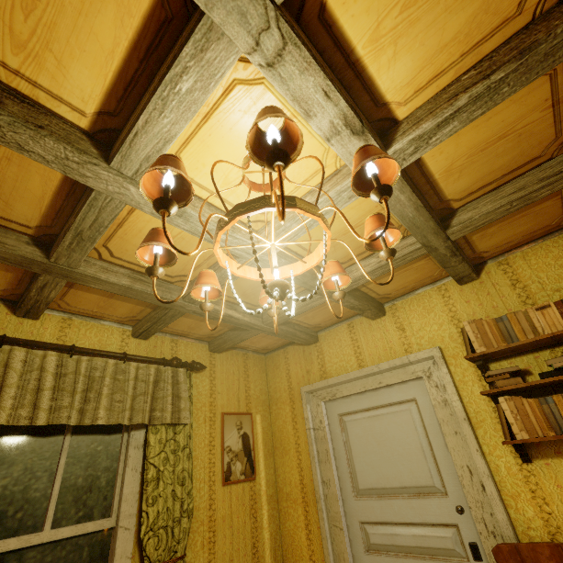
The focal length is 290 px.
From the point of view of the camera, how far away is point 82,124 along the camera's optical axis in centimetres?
117

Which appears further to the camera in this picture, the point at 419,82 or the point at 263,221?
the point at 263,221

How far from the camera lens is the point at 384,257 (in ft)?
3.87

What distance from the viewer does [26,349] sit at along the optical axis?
6.52 ft

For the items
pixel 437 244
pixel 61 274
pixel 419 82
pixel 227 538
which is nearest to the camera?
pixel 419 82

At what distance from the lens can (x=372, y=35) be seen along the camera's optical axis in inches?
40.8

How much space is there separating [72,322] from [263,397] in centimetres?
219

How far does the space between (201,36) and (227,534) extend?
3445 millimetres

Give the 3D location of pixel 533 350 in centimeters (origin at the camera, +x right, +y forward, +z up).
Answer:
(179, 211, -49)

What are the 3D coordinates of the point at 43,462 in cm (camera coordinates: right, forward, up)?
(-164, 200, -124)

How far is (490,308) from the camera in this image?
236 cm

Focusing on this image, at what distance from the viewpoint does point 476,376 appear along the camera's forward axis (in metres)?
2.29

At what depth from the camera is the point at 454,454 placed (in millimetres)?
2230

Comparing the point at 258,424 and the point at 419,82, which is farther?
the point at 258,424

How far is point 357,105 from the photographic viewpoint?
1.24 meters

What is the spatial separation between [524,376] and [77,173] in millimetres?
2940

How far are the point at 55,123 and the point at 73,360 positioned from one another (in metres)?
1.73

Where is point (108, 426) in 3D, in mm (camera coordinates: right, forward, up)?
(-1402, 2364, -1177)

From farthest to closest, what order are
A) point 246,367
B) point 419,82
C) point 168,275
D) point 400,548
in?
point 246,367
point 400,548
point 168,275
point 419,82

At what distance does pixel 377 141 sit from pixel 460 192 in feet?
2.68

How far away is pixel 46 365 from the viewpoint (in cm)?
202

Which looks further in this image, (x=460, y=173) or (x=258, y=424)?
(x=258, y=424)

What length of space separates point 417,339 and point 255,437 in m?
2.02
